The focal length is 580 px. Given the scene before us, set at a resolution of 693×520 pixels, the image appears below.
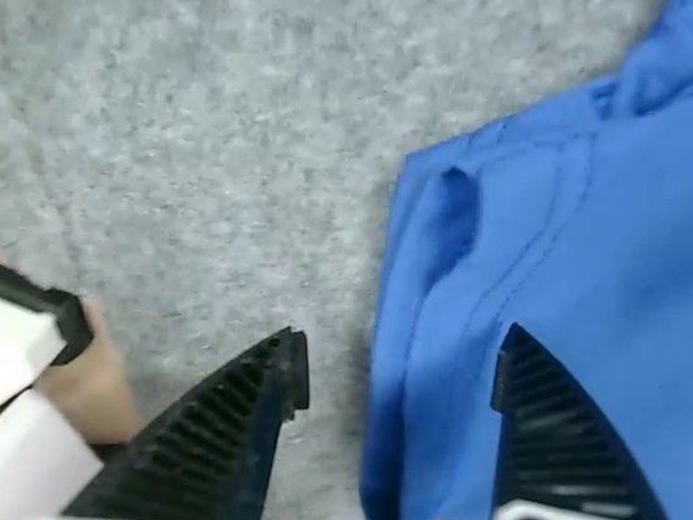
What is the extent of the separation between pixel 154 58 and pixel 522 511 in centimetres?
10.0

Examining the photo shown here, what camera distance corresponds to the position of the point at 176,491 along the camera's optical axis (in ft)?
0.282

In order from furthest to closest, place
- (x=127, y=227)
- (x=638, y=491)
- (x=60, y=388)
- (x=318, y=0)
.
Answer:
(x=60, y=388) → (x=127, y=227) → (x=318, y=0) → (x=638, y=491)

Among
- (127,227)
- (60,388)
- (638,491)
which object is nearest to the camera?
(638,491)

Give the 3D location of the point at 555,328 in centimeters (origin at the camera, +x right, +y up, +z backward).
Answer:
(4.4, -1.4, -12.3)

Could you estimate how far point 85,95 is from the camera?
0.116 meters

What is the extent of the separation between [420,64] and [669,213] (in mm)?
55

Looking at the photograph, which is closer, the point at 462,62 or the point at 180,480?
the point at 180,480

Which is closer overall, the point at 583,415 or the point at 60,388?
the point at 583,415

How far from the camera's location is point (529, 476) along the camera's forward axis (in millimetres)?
85

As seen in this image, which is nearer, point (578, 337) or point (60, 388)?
point (578, 337)

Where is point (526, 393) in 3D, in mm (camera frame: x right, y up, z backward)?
(32, -23, -103)

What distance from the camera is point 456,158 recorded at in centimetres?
11.2

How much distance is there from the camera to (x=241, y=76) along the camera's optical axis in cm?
11.2

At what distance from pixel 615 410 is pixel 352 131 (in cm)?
8.5

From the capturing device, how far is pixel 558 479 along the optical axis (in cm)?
8.5

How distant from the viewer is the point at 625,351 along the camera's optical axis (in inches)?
4.92

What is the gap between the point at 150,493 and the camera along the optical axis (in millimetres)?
85

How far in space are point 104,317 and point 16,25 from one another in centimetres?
6.6

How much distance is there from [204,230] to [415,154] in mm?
49

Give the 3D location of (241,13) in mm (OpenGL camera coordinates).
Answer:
(-19, 45, -107)

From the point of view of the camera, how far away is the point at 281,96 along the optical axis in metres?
0.113

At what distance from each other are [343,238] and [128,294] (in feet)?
0.176
